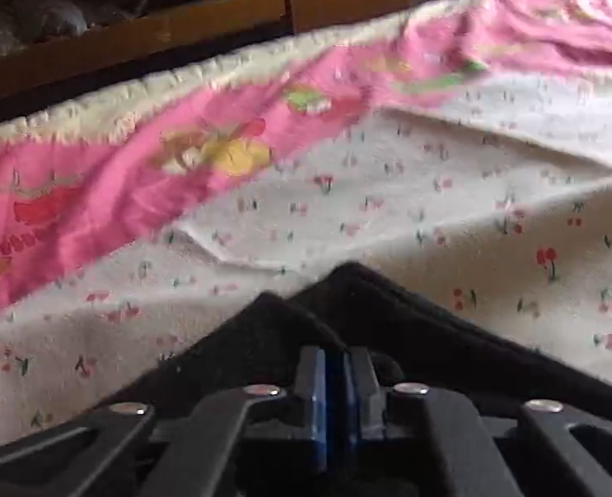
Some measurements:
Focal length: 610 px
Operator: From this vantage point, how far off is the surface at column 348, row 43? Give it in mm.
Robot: That's 752 mm.
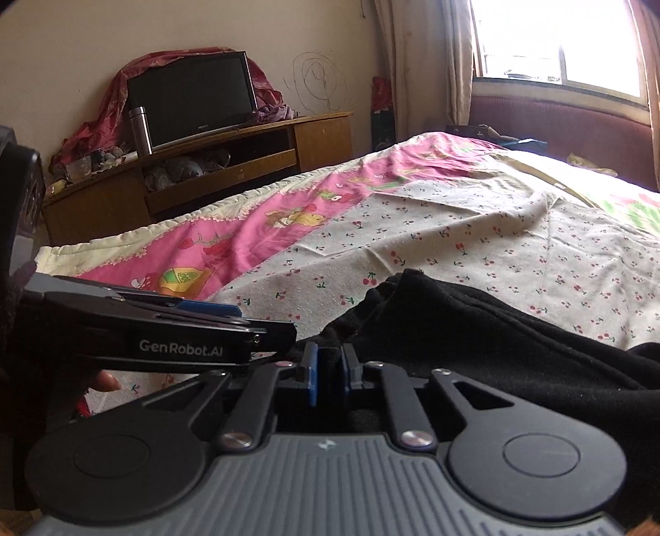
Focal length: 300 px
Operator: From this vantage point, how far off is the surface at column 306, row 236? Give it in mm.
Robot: That's 389 mm.
